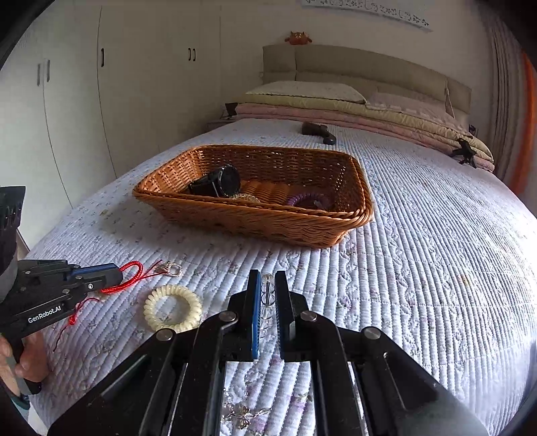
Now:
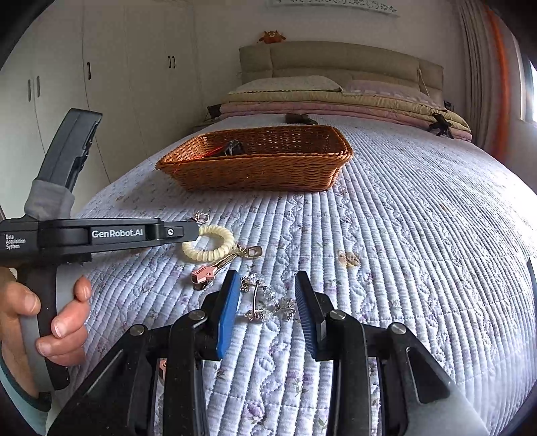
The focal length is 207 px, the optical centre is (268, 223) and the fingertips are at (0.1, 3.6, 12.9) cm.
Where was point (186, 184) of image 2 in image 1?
[166, 216]
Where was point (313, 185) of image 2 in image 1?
[314, 243]
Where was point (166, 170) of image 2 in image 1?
[143, 199]
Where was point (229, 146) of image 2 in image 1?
[218, 175]
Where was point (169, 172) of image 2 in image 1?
[146, 202]
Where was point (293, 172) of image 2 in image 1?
[290, 228]
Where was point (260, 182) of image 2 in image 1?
[250, 229]
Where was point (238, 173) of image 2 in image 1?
[223, 218]
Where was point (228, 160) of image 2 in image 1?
[210, 204]
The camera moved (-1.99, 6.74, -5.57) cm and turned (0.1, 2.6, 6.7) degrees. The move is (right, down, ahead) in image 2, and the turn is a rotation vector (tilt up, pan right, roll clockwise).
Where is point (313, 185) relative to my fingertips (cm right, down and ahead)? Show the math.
Match in image 1: (314, 243)
Lens distortion: small
Corrected for the turn = (314, 243) rotated by (-0.1, -2.6, -6.7) degrees = (306, 238)
Parallax in y = 238 − 185 = 53 px
Pixels from centre = 238 − 223 = 15 px
Depth = (focal length × move down − pixels from centre × move ahead) ÷ parallax = (207 × 6.74 − 15 × (-5.57)) ÷ 53 = (1395.18 − (-83.55)) ÷ 53 = 1478.73 ÷ 53 = 27.9 cm
Right of the camera ≈ 6.3 cm
Down from the camera ≈ -5.2 cm
From the fingertips = (right, down, depth) − fingertips = (6.3, -5.2, 27.9) − (0.1, 3.6, 12.9) = (6.2, -8.8, 15.0) cm
Between the fingers? no
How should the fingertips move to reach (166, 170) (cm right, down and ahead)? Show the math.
Match in image 1: (143, 199)
Lens distortion: too large to triangulate
Depth by eye ≈ 26.6 cm
Right of the camera ≈ -14.6 cm
Down from the camera ≈ -7.6 cm
From the fingertips = (right, down, depth) − fingertips = (-14.6, -7.6, 26.6) − (0.1, 3.6, 12.9) = (-14.7, -11.2, 13.7) cm
Between the fingers? no
